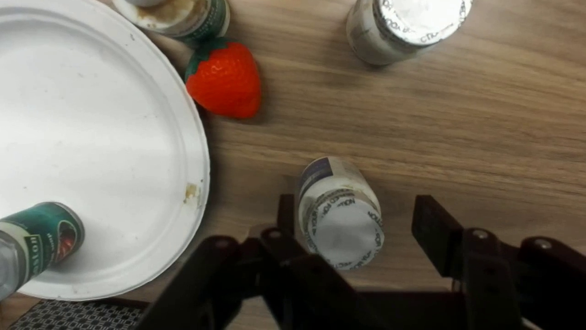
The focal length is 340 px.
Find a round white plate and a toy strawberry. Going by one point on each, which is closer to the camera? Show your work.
Round white plate: at (104, 145), depth: about 24.1 cm
Toy strawberry: at (222, 79), depth: about 19.1 cm
Comparison: 19.1 < 24.1
Closer: toy strawberry
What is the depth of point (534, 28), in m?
0.22
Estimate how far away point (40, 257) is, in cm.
21.1
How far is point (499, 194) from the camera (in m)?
0.25
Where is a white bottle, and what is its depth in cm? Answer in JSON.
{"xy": [339, 211], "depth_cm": 16.4}
